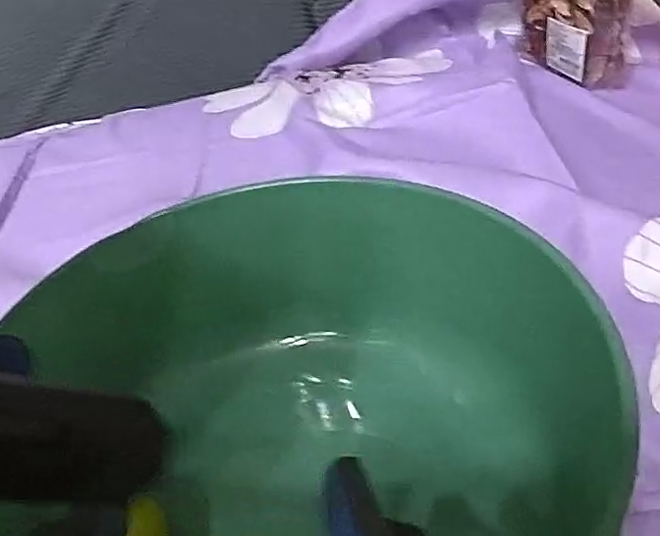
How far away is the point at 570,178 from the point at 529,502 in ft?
0.758

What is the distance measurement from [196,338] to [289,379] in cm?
4.4

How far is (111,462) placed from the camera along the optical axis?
83 mm

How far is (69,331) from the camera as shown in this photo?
0.216 metres

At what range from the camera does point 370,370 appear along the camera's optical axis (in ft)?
0.796

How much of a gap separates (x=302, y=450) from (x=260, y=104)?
1.146ft

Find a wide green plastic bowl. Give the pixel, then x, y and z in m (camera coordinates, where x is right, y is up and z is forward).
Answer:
(525, 309), at (0.066, -0.013, 0.194)

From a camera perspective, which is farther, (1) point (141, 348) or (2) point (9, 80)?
(2) point (9, 80)

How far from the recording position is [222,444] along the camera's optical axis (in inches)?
8.96

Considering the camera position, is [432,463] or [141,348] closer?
[432,463]

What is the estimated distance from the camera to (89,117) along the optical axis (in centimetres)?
60.4

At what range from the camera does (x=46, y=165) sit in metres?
0.487

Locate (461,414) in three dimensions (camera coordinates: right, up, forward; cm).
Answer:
(5.0, -5.4, 21.9)

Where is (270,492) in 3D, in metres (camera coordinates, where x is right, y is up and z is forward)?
(-0.020, -0.082, 0.210)

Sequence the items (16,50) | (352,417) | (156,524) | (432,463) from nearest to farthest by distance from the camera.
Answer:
1. (156,524)
2. (432,463)
3. (352,417)
4. (16,50)

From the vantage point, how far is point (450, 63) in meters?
0.550

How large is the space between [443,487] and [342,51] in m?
0.465

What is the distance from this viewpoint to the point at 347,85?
1.580ft
